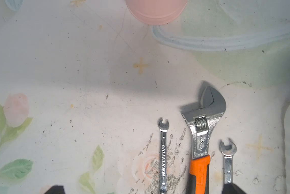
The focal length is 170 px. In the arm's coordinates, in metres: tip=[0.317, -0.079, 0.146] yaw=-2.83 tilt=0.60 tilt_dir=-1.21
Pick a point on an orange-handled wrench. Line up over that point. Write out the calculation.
Orange-handled wrench: pixel (199, 175)
Where the gripper would land: (146, 143)
Gap right in the picture ≈ 0.064 m
Gap up in the picture ≈ -0.033 m
Picture right, in the arm's axes = (cos(yaw), sin(yaw)) = (cos(-2.83), sin(-2.83)) = (-0.952, -0.307)
Picture up, in the arm's axes = (-sin(yaw), cos(yaw)) = (0.307, -0.952)
Move = gap right × picture right + gap up × picture up = 0.064 × (-0.952, -0.307) + (-0.033) × (0.307, -0.952) = (-0.071, 0.012) m
Target = tip + move = (0.317, -0.079) + (-0.071, 0.012) = (0.246, -0.067) m
Length of the move = √((-0.071)² + 0.012²) = 0.072 m
Lined up to begin with (within 0.02 m)? 0.072 ≥ 0.02, so no
